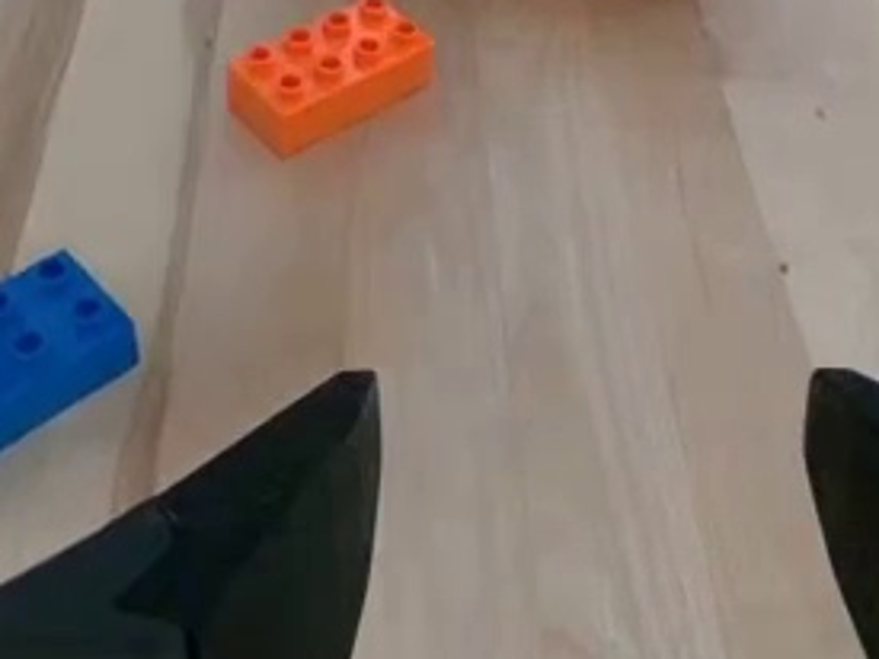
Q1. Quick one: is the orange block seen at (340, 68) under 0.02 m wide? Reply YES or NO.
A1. NO

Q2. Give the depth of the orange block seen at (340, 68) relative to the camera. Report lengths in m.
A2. about 0.331 m

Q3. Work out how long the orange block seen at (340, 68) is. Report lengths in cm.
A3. about 6.4 cm

